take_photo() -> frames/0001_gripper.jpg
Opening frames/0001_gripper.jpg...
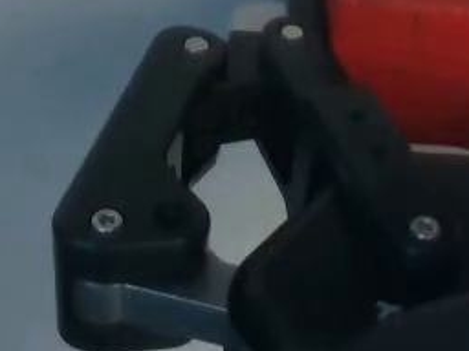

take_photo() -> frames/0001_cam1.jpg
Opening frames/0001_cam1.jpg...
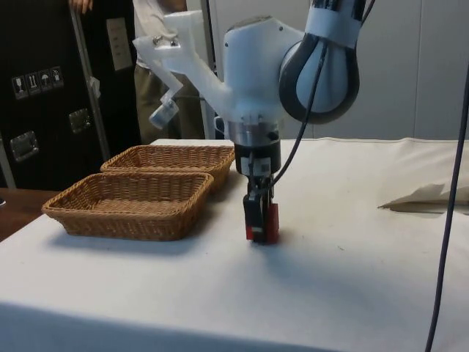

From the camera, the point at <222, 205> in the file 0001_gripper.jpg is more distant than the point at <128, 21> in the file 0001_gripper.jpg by 4 centimeters.
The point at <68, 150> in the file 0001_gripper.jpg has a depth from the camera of 30 centimeters.
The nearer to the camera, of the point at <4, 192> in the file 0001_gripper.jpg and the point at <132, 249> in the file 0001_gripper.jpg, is the point at <132, 249> in the file 0001_gripper.jpg.
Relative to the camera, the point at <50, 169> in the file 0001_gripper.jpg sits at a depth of 30 centimeters.
